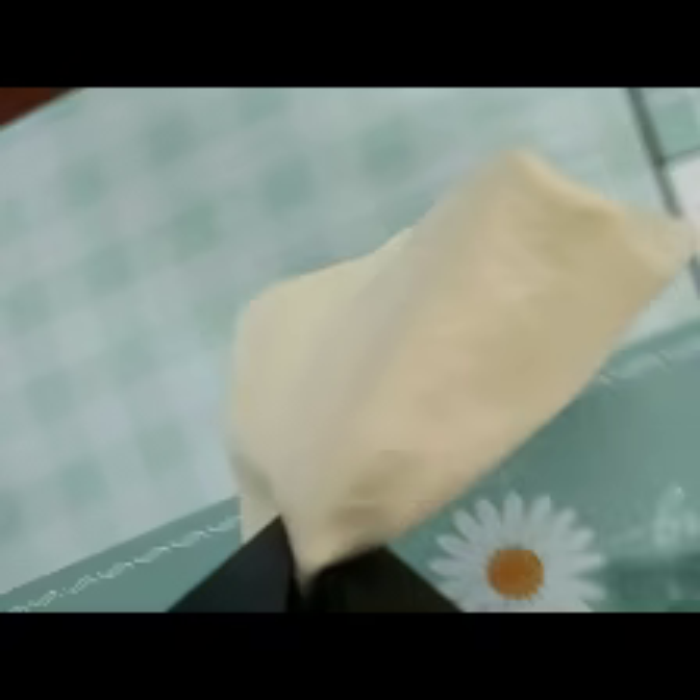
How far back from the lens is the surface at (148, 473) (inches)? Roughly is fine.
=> 23 inches.
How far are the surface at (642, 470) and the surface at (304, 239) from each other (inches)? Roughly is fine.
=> 12 inches.
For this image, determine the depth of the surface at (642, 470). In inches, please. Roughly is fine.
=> 20 inches.
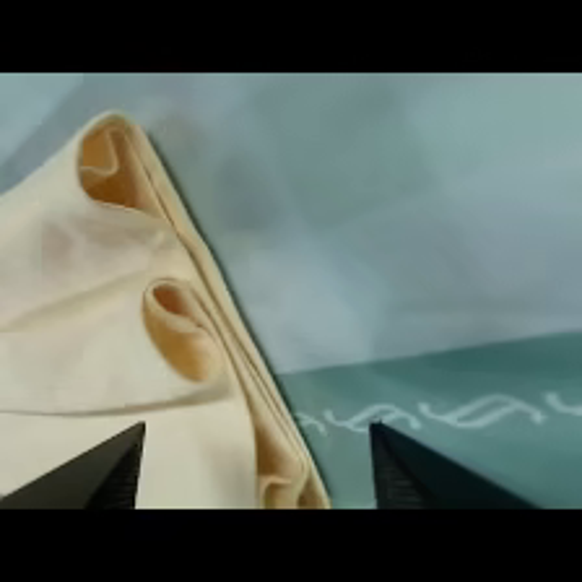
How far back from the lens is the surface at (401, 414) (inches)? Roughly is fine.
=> 7 inches.
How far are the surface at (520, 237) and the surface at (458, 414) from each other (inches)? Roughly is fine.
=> 2 inches.
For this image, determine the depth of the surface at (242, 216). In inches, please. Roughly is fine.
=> 7 inches.
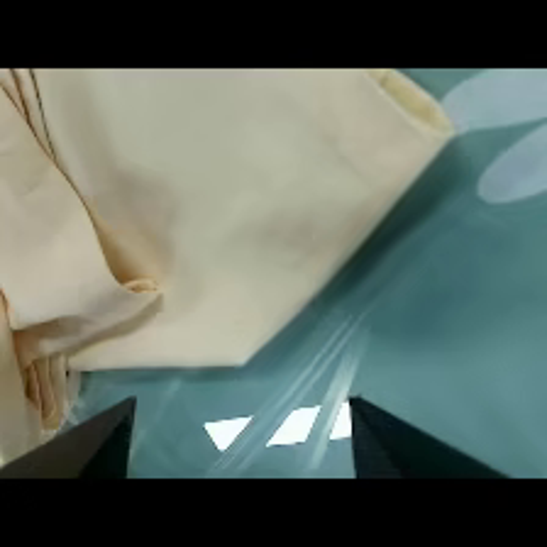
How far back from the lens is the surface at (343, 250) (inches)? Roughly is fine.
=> 7 inches.
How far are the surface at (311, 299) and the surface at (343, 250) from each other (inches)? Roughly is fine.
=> 1 inch.
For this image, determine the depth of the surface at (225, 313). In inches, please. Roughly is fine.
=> 9 inches.
